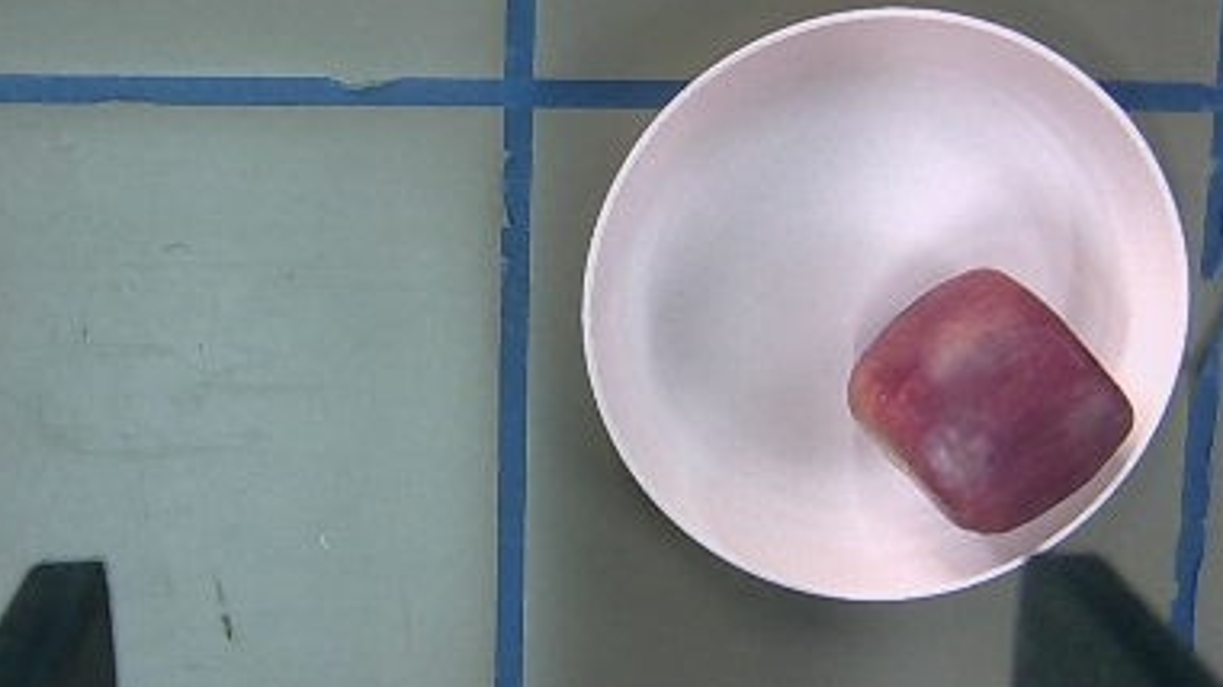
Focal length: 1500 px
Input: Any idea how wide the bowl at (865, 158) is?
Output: 7.7 inches
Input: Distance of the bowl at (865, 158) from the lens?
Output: 20.0 inches
